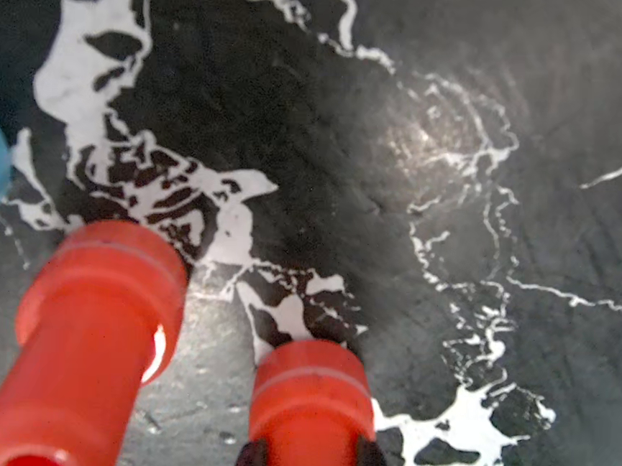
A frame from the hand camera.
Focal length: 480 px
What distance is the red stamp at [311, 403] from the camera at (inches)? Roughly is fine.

4 in

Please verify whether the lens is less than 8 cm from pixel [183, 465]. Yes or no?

no

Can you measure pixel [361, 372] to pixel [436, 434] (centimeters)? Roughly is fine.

4 cm

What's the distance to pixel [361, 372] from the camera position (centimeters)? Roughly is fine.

10 cm

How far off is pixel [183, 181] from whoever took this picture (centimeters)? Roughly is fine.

9 cm

